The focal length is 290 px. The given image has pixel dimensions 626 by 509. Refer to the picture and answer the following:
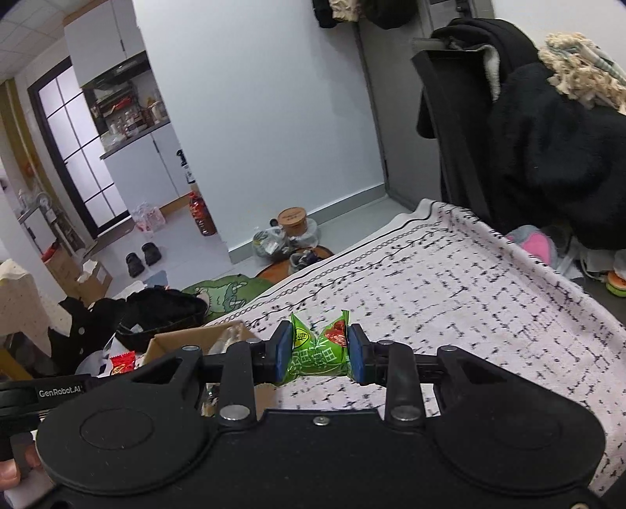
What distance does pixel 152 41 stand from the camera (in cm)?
78.8

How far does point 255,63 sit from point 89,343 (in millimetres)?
1486

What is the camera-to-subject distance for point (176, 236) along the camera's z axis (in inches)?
73.61

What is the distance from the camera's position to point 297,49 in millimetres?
1044

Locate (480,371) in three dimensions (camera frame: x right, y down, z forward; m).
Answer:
(0.047, 0.034, 0.073)

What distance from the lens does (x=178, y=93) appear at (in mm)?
962

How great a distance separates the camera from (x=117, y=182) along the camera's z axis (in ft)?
6.39

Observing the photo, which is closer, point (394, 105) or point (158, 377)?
point (158, 377)

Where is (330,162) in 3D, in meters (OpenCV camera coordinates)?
(0.042, -0.466, 1.395)

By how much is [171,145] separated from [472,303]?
237.0 centimetres

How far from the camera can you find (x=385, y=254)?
1.555 ft

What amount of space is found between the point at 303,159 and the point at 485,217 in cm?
107.8

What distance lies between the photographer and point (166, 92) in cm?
93.9

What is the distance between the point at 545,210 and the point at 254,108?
1.16m

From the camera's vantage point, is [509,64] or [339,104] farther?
[339,104]

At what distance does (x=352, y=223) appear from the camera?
146.4 centimetres

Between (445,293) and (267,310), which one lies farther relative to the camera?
(267,310)

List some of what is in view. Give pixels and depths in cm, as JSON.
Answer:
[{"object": "tablecloth", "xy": [489, 313], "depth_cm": 33.3}, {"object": "green candy", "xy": [319, 352], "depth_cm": 13.1}]
